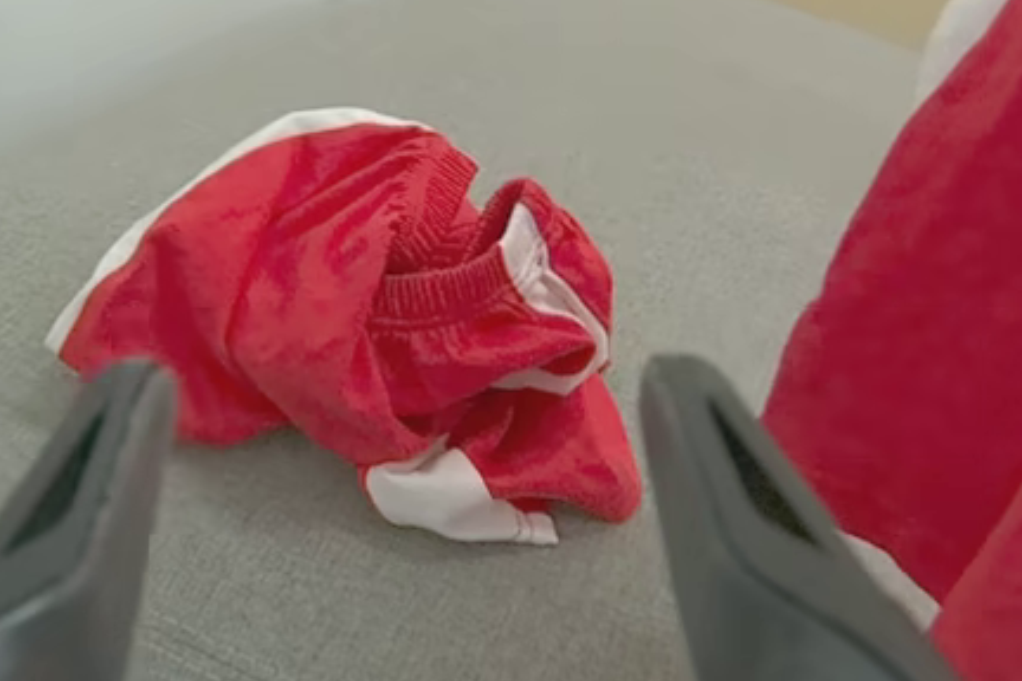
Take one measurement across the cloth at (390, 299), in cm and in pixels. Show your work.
Actual size ≈ 10.8 cm
Endpoints: (331, 448), (453, 146)
Size in pixels = sqrt((453 - 331)^2 + (448 - 146)^2) = 326 px
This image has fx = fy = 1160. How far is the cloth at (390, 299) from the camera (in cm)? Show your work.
Depth = focal length * actual size / size in pixels = 1160 * 10.8 / 326 = 38.4 cm
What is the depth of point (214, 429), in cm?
36.8
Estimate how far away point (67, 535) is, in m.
0.09
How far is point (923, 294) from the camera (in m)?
0.23
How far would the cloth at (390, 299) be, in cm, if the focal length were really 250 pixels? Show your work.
Depth = focal length * actual size / size in pixels = 250 * 10.8 / 326 = 8.3 cm
